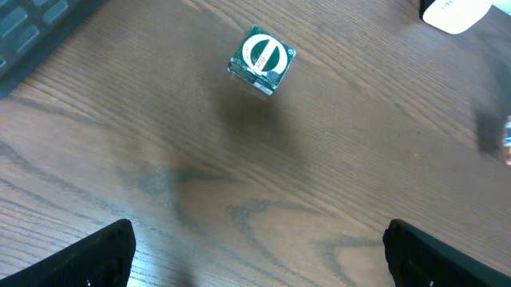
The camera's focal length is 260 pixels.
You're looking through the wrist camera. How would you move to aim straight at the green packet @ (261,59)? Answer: 0.5 cm to the right, then 2.8 cm up
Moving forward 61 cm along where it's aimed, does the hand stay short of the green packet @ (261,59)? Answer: no
